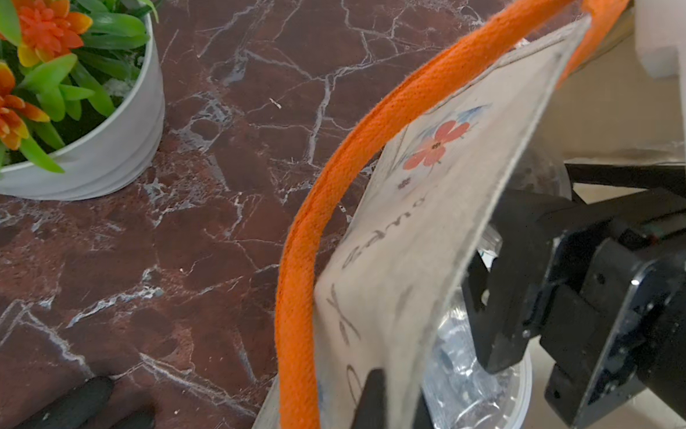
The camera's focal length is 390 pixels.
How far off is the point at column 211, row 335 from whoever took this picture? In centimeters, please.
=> The depth is 29.6 centimeters.
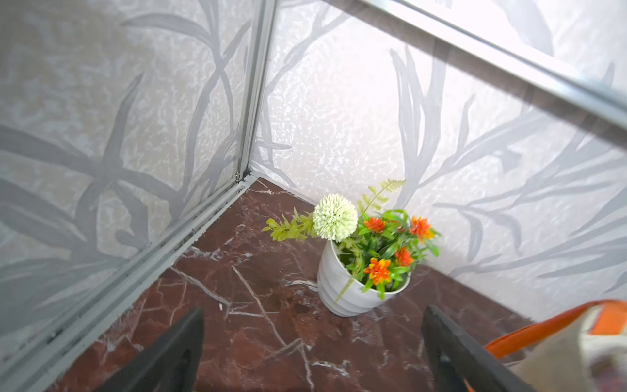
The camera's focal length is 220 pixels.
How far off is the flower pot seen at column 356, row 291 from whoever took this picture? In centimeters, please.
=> The depth is 29.0 centimeters.
